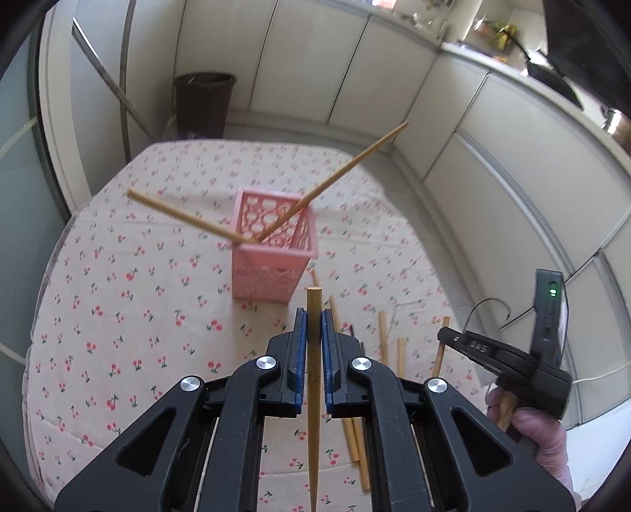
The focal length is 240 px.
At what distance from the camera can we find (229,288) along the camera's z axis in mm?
270

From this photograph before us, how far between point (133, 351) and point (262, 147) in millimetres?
435

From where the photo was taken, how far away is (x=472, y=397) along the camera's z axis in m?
0.258

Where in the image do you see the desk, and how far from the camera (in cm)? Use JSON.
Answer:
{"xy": [118, 315], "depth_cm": 20.1}

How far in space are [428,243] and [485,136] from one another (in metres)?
0.495

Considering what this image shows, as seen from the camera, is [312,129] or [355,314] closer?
[355,314]

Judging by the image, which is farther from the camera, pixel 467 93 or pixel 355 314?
pixel 467 93

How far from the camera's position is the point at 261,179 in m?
0.398

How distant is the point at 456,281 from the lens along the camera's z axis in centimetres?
81.5

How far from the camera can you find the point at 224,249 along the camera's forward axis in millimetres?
300

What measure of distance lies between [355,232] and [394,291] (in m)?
0.115

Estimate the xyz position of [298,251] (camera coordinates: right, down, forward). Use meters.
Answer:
(-0.014, -0.005, 0.203)

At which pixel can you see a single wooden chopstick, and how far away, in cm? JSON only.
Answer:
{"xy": [314, 394], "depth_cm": 11.4}

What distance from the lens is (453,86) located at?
2.452ft

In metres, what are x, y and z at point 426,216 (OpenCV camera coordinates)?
(0.507, -0.189, 1.021)

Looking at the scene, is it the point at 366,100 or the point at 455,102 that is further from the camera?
the point at 366,100

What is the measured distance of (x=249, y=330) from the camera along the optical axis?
0.248 metres

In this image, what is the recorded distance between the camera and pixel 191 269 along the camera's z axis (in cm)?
26.8

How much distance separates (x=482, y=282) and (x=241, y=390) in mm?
885

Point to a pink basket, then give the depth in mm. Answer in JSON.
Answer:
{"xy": [273, 256], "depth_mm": 201}
